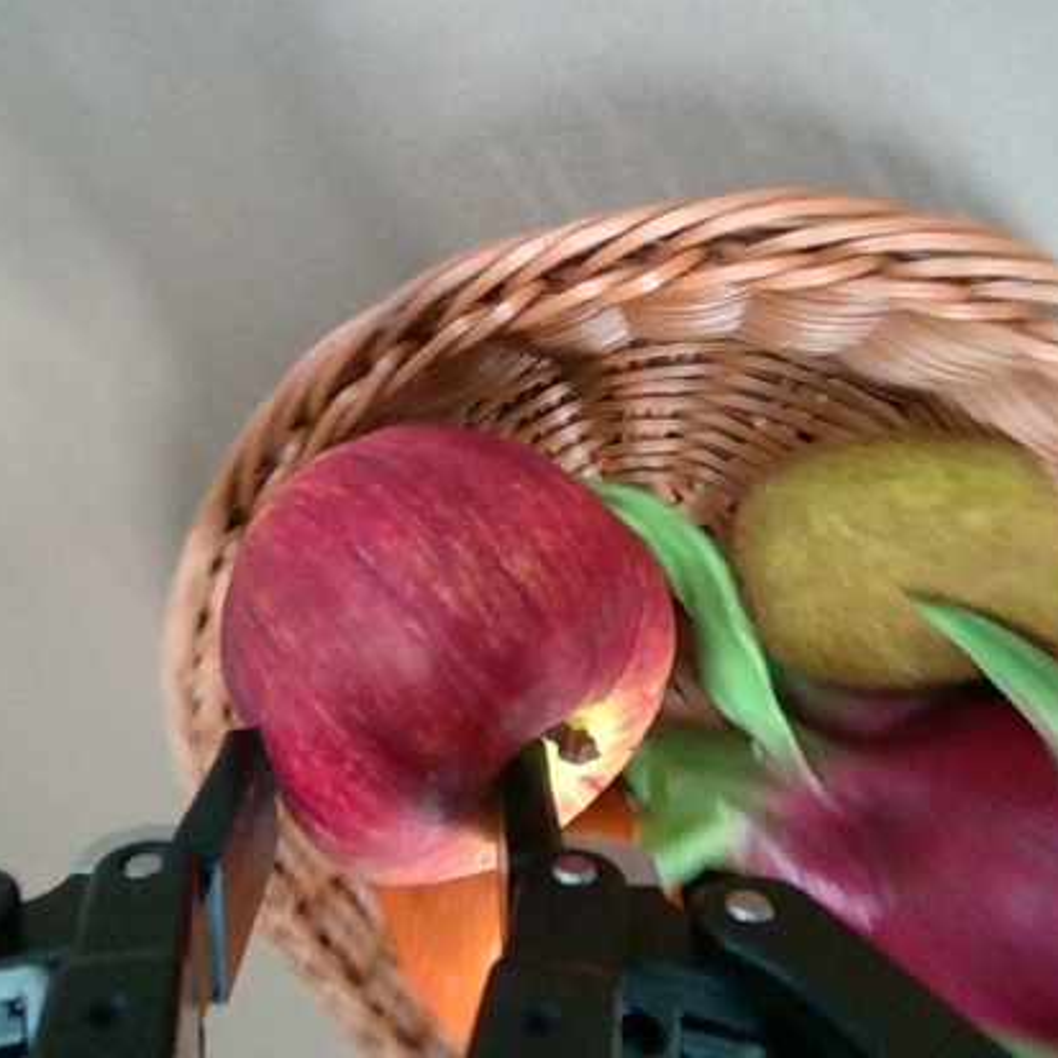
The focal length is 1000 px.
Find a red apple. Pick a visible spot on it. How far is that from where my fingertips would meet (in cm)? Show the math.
Where the fingertips would meet: at (383, 829), depth: about 16.4 cm
Red apple: at (439, 621), depth: about 13.7 cm
Ahead = object depth - fingertip depth = 13.7 - 16.4 = -2.7 cm
Right of the fingertips: about 0.9 cm
Down from the fingertips: about -3.9 cm
Straight-line distance = sqrt(ahead^2 + right^2 + down^2) = sqrt((-2.7)^2 + 0.9^2 + (-3.9)^2) = 4.8 cm
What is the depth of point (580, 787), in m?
0.165
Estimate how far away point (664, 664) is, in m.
0.167
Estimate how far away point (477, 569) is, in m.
0.140
